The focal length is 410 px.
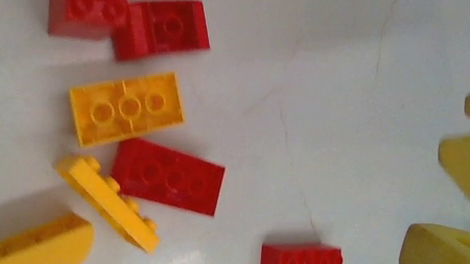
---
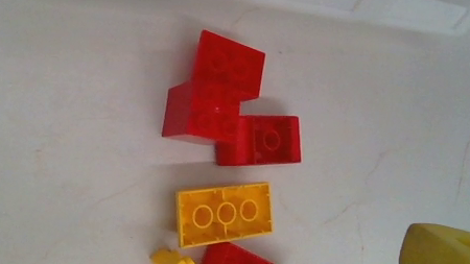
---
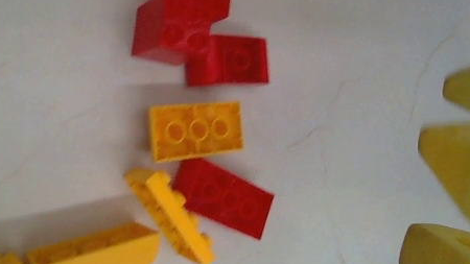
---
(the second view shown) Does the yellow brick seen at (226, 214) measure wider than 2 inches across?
No.

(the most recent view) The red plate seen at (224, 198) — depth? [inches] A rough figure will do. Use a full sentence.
The image puts the red plate seen at (224, 198) at a depth of 10 inches.

